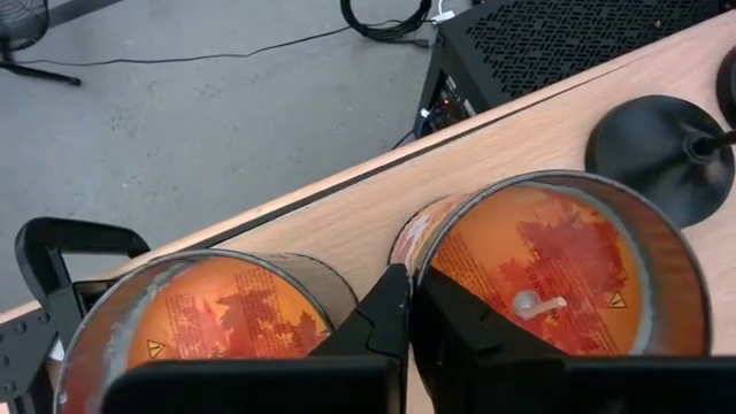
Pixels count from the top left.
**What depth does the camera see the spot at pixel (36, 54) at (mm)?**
It's about 1304mm away.

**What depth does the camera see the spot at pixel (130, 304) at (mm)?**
It's about 109mm away.

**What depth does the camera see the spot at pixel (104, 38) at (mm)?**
It's about 1311mm away.

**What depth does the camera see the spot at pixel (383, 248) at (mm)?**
It's about 184mm away.

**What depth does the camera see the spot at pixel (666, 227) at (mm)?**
It's about 114mm away.

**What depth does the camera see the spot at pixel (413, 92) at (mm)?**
It's about 1270mm away.

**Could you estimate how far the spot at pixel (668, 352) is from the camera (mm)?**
Its depth is about 115mm.

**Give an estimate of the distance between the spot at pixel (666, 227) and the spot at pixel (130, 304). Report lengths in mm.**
I'd say 164mm.

